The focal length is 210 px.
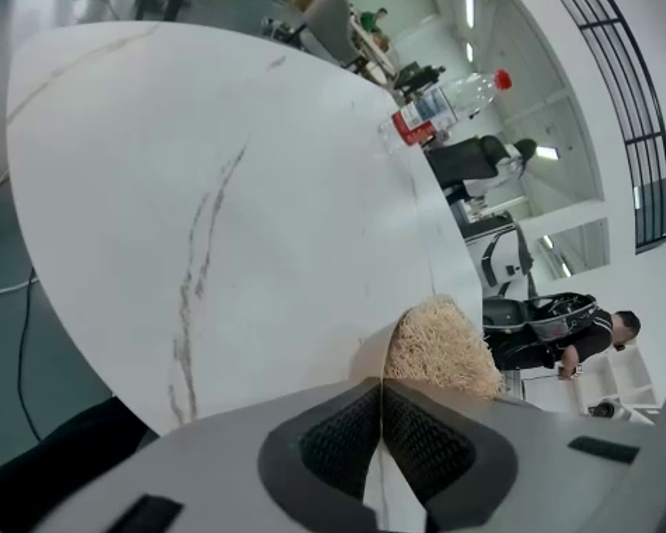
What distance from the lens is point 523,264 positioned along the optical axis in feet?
5.171

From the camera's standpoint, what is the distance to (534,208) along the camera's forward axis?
11.102 feet

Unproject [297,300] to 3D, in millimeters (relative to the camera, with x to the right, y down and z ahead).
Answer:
(-23, 22, 137)

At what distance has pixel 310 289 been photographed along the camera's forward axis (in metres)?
0.147

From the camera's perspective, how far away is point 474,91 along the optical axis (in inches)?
8.42

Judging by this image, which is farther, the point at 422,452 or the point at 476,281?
the point at 476,281

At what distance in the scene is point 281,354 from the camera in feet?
0.387

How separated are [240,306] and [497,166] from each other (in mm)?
1826

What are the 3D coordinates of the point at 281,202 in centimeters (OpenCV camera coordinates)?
(-3.8, -4.5, 15.1)

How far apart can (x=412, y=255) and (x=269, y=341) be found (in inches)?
9.02

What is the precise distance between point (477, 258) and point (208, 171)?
224.2 centimetres

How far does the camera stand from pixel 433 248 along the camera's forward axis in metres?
0.358

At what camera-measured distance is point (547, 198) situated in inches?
115.55

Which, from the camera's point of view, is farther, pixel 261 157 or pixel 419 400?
pixel 261 157

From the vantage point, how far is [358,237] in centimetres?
20.4

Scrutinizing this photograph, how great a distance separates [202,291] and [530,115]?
203.95 inches

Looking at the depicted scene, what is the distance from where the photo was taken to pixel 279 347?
119 millimetres

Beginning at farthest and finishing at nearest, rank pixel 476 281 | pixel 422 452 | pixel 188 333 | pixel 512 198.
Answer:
pixel 512 198
pixel 476 281
pixel 188 333
pixel 422 452

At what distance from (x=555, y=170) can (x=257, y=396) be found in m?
4.934

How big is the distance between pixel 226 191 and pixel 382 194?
20.1 cm

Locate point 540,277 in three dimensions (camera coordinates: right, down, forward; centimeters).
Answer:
(420.7, 18.4, 305.9)

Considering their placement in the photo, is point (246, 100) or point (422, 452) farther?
point (246, 100)

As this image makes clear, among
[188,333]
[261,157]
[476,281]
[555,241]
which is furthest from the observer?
[555,241]
